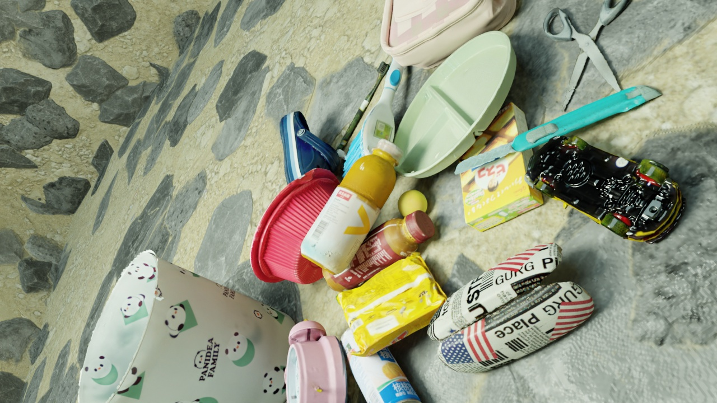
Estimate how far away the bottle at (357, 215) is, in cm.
68.2
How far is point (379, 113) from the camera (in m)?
0.80
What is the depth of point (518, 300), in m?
0.47
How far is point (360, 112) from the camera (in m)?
0.93
